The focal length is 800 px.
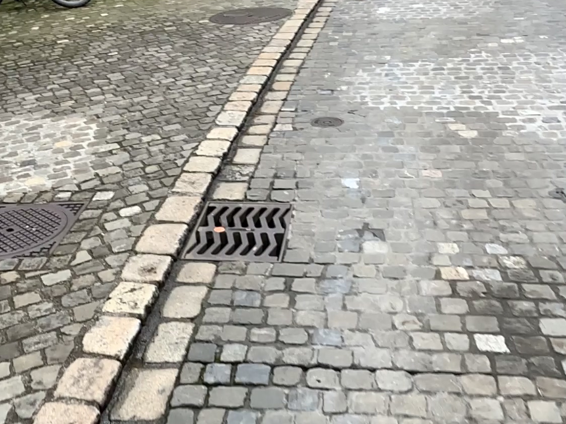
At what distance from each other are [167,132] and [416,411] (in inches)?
93.3

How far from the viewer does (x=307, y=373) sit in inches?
92.4

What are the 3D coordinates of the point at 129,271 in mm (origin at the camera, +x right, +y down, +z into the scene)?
(-538, 211, 2804)

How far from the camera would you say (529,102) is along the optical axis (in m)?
4.48

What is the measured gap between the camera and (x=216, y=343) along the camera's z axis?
2481 mm

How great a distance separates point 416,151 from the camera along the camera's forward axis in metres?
3.89

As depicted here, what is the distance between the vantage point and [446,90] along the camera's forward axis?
4.70m

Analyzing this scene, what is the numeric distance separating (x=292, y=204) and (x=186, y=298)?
0.83m

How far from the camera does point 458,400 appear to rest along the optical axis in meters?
2.24

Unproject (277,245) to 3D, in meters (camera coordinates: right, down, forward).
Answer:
(-0.02, 0.13, 3.06)

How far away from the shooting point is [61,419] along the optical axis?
2107mm

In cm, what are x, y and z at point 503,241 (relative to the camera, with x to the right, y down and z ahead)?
(82, 11, 304)

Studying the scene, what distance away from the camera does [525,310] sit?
263 centimetres

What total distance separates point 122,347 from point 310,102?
8.09 ft

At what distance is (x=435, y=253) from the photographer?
298cm
